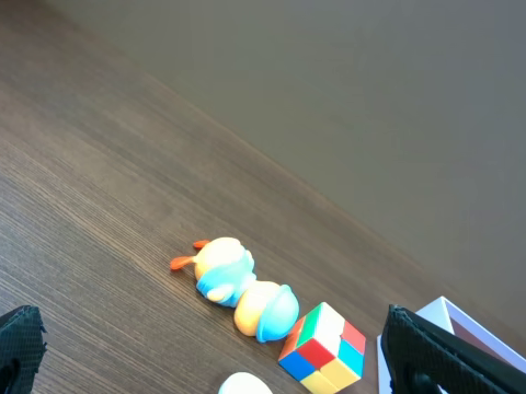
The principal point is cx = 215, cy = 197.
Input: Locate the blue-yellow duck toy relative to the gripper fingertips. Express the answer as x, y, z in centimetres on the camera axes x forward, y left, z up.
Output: (20.6, -4.2, -5.4)
